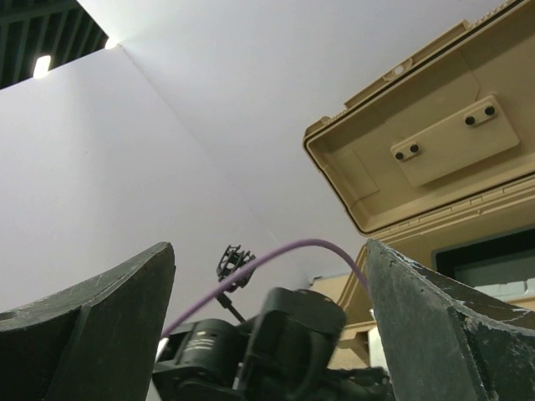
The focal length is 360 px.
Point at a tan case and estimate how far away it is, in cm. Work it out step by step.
Position in the image: (466, 152)
Edge pixels: (440, 36), (510, 229)
Apparent span = √((510 - 440)² + (229 - 36)²) = 205 px
True span ≈ 30.0 cm
Depth = focal length × true span / apparent span = 360 × 30.0 / 205 = 52.7 cm
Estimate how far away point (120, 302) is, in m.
0.100
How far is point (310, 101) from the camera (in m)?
0.815
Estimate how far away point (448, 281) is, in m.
0.098
